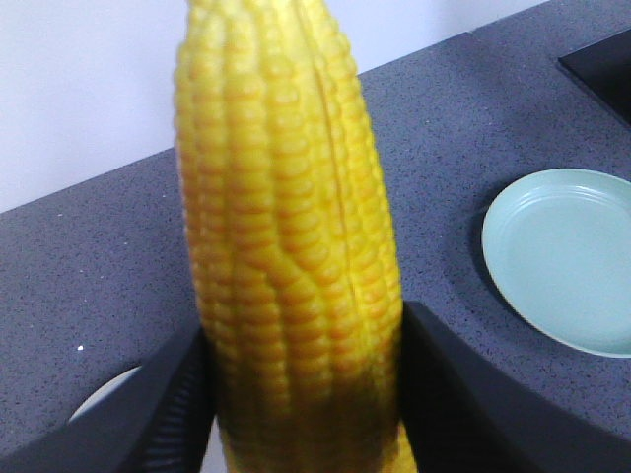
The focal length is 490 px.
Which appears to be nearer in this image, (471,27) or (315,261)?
(315,261)

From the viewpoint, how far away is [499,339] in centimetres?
43.1

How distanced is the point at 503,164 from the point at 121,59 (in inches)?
16.17

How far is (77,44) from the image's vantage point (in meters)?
0.44

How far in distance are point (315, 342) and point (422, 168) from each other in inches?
18.78

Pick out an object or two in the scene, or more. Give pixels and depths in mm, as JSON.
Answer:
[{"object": "green plate", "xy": [566, 256], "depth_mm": 463}]

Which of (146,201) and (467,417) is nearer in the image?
(467,417)

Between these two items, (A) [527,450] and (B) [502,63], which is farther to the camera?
(B) [502,63]

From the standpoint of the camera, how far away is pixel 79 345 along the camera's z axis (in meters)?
0.46

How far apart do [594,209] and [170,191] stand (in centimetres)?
44.1

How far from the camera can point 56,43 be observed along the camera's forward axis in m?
0.43

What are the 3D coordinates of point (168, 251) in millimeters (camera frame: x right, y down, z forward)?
(-143, 36, 507)

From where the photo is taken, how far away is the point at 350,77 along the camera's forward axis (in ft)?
0.31

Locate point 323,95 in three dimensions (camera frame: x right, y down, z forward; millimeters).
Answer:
(3, -22, 87)

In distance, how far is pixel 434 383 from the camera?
0.09 metres

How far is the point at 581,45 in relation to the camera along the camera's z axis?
64.3 cm

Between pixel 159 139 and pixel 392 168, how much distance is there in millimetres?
270

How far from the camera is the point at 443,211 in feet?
1.67
